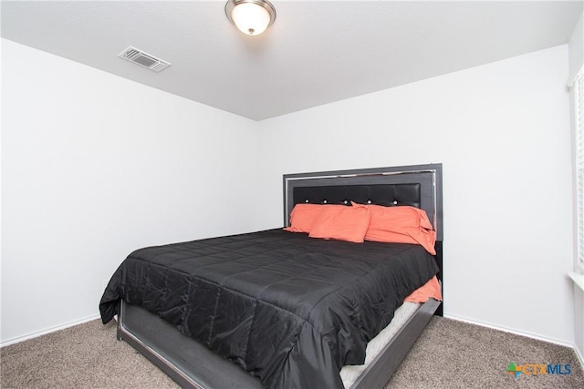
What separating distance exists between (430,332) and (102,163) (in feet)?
11.0

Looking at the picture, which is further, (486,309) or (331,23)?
(486,309)

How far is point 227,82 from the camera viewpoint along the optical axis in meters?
2.80

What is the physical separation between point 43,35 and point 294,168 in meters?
2.75

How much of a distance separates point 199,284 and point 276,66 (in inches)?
78.3

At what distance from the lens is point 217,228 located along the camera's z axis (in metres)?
3.62

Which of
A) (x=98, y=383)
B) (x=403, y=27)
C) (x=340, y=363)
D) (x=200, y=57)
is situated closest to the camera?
(x=340, y=363)

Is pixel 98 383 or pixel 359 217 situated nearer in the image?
pixel 98 383

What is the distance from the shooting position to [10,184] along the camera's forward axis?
6.81ft

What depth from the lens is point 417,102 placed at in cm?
276

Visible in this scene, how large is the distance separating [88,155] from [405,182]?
3.11 m

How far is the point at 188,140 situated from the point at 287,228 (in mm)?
1647

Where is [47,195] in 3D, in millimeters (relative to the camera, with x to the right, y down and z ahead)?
(-2062, 8, 2248)

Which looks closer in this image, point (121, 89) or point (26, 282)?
point (26, 282)

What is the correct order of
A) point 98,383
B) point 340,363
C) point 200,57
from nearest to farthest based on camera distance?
point 340,363
point 98,383
point 200,57

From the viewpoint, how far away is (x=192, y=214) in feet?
10.9

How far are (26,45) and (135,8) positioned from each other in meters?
1.19

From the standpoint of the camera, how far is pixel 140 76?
8.81 ft

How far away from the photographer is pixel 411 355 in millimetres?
1879

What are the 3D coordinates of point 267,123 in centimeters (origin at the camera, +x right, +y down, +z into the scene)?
(-38, -111, 414)

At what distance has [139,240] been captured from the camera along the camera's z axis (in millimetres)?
2814

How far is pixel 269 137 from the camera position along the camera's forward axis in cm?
411

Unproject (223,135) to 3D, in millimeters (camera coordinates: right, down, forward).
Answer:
(-964, -830, 3725)
